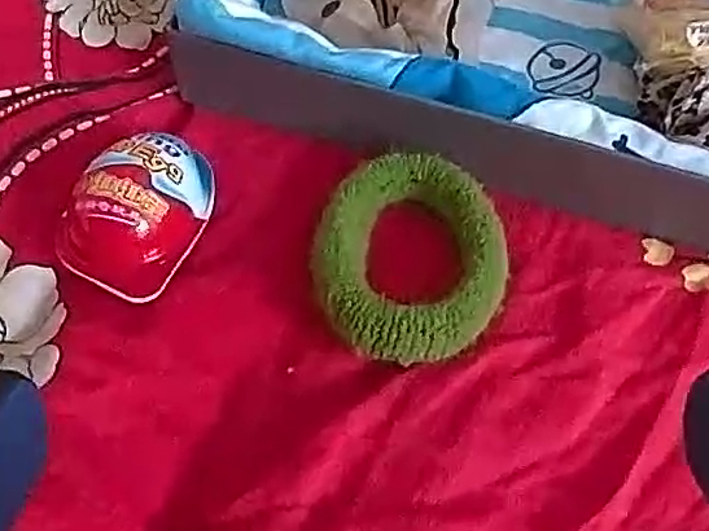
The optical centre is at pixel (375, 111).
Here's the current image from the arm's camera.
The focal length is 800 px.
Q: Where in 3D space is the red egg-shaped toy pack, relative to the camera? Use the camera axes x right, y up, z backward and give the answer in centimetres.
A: (-7.9, -2.1, -25.8)
